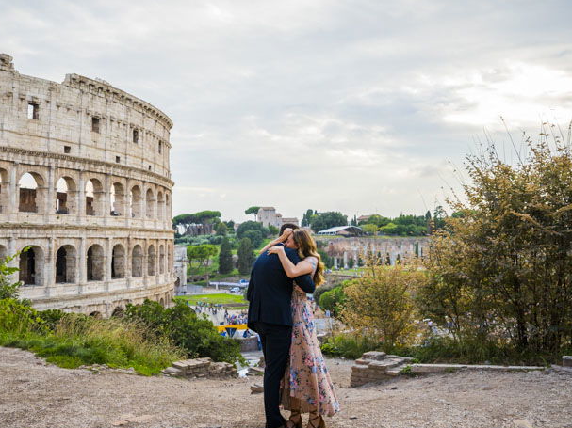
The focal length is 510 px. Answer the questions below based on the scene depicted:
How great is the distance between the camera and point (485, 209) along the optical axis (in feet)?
30.2

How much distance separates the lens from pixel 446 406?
19.5ft

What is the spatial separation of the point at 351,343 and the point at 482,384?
278 inches

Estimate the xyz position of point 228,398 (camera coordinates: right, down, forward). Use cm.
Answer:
(-83, 268, 739)

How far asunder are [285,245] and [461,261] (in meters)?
5.58

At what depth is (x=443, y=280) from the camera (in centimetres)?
954

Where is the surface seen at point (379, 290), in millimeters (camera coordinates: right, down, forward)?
(2631, 2149, 14294)

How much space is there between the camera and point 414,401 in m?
6.34

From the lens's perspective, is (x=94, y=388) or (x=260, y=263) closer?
(x=260, y=263)

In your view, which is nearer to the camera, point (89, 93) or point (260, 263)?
point (260, 263)

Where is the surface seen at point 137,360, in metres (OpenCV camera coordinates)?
(-2.91, 2.88, 9.97)

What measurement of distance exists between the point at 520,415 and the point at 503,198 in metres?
4.44

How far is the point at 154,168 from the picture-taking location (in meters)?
31.3

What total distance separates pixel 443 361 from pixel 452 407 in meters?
3.50

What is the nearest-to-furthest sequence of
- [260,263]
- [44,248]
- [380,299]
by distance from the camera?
[260,263], [380,299], [44,248]

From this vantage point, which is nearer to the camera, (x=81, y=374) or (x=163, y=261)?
(x=81, y=374)

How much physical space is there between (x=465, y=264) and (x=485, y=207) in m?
1.13

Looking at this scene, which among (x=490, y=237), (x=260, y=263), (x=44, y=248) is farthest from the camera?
(x=44, y=248)

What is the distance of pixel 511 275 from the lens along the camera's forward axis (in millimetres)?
8697

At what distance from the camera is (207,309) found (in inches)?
2091

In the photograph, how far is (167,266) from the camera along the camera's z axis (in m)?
33.1

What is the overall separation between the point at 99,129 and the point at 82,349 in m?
19.9

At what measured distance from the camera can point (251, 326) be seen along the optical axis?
457 cm
